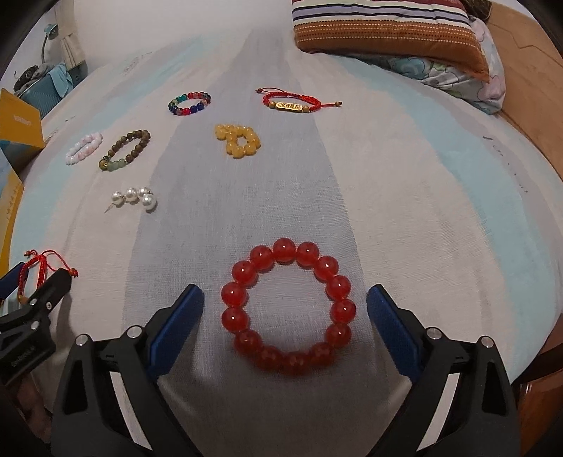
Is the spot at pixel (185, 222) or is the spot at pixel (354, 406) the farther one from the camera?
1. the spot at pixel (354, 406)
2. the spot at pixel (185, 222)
2. the spot at pixel (185, 222)
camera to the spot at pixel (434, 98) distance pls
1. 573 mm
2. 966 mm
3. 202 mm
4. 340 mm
4. 340 mm
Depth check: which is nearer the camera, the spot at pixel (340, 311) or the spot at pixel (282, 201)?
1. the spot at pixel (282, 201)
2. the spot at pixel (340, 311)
2. the spot at pixel (340, 311)
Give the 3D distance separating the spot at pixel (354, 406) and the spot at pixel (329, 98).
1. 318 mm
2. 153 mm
1. 318 mm
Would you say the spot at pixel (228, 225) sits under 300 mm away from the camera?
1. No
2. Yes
2. Yes
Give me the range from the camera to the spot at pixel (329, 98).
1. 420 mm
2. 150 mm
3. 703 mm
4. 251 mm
4. 251 mm
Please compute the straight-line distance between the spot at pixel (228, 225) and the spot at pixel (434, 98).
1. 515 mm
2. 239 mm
1. 515 mm
